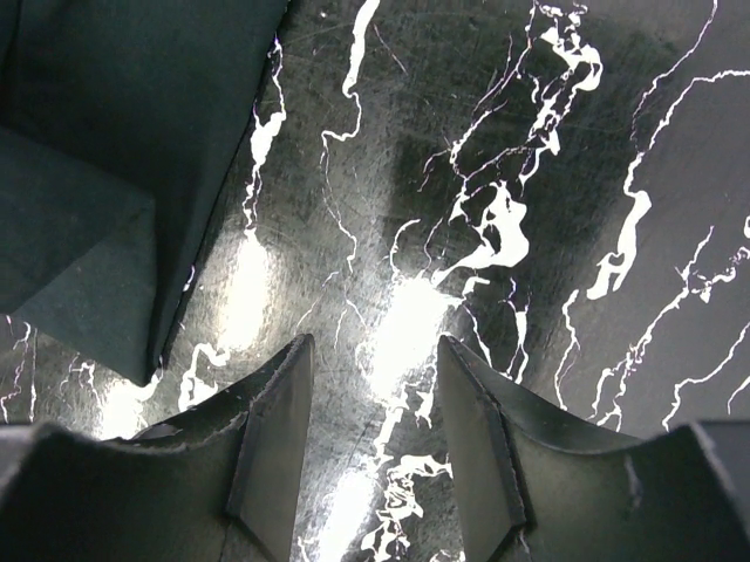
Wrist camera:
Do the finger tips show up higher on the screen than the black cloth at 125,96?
No.

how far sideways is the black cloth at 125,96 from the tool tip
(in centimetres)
Left: 12.9 centimetres.

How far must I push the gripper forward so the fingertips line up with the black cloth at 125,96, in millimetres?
146 millimetres.

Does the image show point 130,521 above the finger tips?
No.

